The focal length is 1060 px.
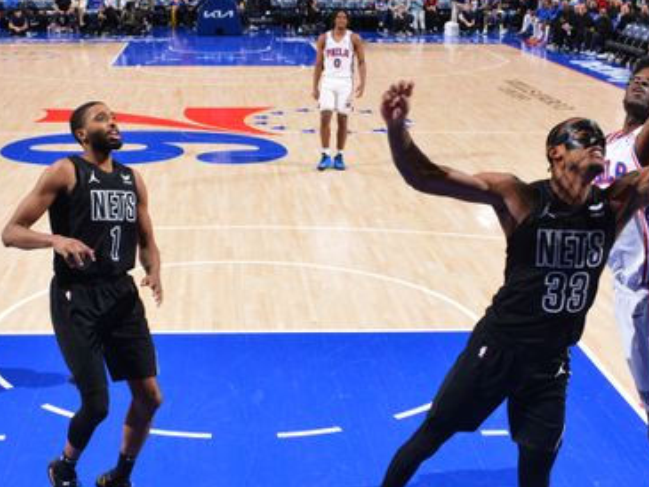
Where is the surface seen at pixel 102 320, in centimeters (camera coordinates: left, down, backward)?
(92, 32, -433)

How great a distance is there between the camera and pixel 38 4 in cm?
2617

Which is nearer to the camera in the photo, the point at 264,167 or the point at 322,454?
the point at 322,454

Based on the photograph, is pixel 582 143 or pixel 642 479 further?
pixel 642 479

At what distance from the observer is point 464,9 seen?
2722cm

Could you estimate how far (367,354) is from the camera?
654 centimetres

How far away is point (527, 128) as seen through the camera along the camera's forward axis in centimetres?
1446

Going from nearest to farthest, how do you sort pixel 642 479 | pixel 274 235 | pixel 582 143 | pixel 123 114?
pixel 582 143
pixel 642 479
pixel 274 235
pixel 123 114

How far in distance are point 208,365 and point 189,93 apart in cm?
1102

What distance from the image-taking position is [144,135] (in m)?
13.2

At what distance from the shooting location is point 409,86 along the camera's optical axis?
329 centimetres

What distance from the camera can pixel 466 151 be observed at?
41.9 ft

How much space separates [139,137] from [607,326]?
7.50 m

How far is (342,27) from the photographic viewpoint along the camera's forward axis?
11.0m

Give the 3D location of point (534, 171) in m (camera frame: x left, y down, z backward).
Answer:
(-2.28, -0.77, -11.81)

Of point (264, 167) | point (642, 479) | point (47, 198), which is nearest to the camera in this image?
point (47, 198)

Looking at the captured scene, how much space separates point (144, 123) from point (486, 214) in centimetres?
586

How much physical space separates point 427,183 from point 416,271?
4765 mm

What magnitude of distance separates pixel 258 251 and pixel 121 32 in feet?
61.5

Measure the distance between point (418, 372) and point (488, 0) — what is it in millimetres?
22810

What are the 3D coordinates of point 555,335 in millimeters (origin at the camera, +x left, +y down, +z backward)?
(-786, 315, -3664)

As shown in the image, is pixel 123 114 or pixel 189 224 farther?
pixel 123 114

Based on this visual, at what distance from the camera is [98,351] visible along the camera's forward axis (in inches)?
171
